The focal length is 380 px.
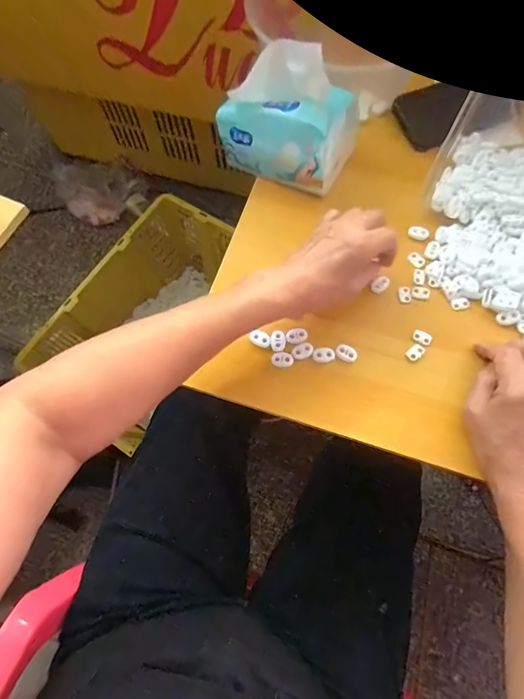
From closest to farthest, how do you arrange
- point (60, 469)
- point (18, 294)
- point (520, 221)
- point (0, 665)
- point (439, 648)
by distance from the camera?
point (60, 469) → point (0, 665) → point (520, 221) → point (439, 648) → point (18, 294)

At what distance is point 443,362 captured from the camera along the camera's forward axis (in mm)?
392

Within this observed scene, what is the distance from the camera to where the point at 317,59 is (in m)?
0.368

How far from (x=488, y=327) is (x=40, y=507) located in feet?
1.419

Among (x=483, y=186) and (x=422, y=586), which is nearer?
(x=483, y=186)

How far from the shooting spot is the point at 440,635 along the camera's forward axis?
0.747 m

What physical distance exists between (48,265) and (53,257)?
1.06 inches

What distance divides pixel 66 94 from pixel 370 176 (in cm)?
119.7

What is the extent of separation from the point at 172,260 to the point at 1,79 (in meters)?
0.838

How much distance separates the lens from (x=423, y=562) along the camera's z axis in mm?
814

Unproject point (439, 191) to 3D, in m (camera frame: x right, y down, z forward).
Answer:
(0.203, -0.181, 0.431)

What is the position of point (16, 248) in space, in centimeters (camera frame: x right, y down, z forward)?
(-65.1, -26.7, 99.4)

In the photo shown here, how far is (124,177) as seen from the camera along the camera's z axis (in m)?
1.066

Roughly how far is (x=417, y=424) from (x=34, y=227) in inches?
43.23

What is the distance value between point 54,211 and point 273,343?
968 millimetres

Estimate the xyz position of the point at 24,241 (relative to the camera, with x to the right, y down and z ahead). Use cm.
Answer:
(-63.8, -29.0, 101.0)

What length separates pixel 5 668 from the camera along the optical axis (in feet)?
1.122

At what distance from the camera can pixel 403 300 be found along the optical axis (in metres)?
0.409

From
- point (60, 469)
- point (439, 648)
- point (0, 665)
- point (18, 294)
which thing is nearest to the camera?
point (60, 469)

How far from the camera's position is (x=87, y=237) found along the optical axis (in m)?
1.070

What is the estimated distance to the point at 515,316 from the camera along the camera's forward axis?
39.2 cm

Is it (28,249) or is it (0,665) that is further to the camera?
(28,249)
